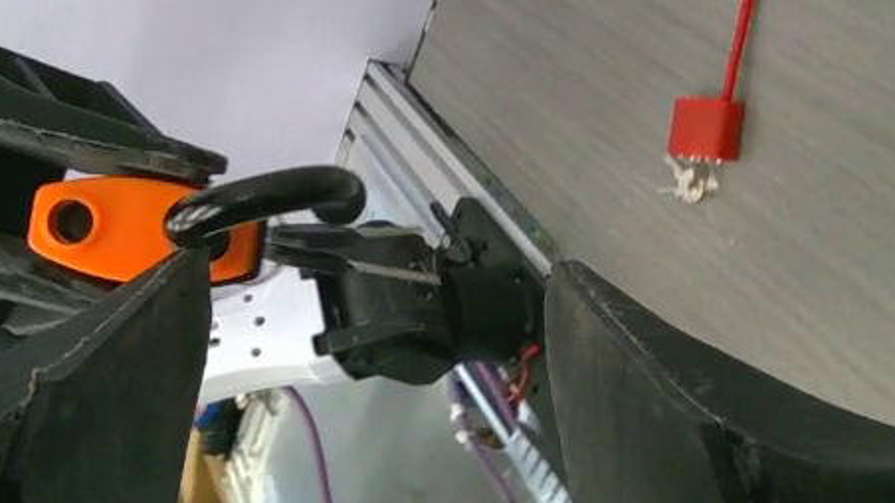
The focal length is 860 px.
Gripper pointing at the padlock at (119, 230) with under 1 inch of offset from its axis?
No
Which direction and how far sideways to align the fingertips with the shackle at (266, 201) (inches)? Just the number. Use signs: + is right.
-0.8
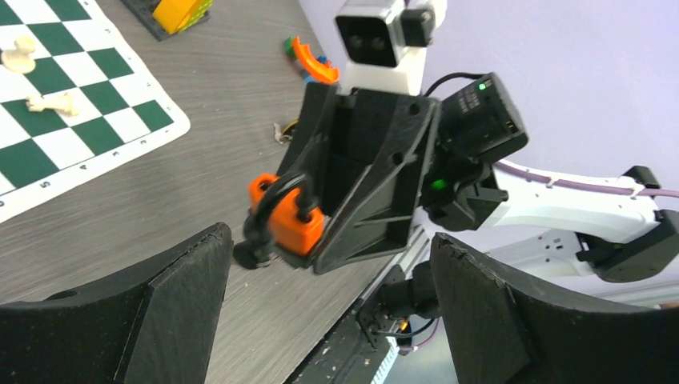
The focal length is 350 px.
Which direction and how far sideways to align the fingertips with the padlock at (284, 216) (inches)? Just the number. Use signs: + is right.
-0.9
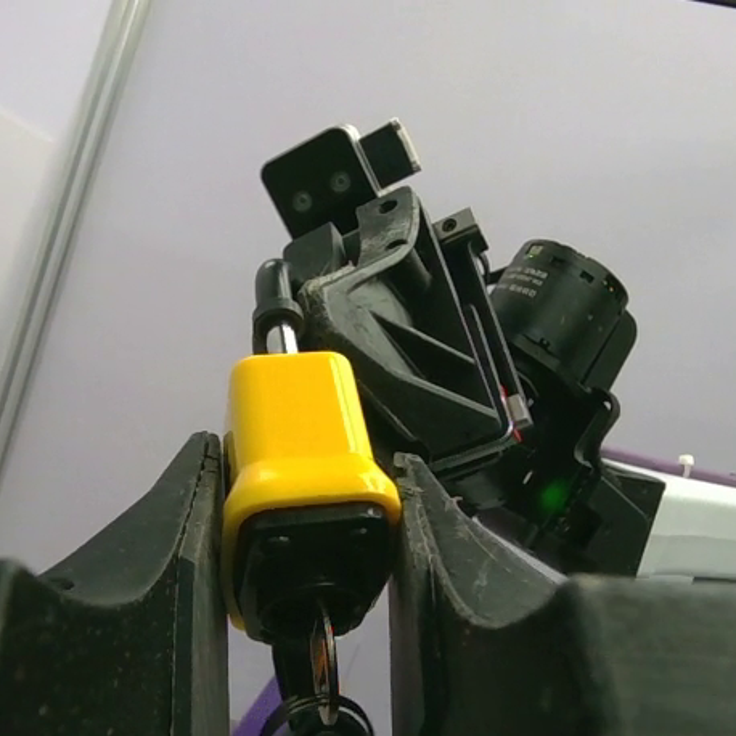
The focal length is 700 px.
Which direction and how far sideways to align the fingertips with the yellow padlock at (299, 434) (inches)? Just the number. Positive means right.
-0.1
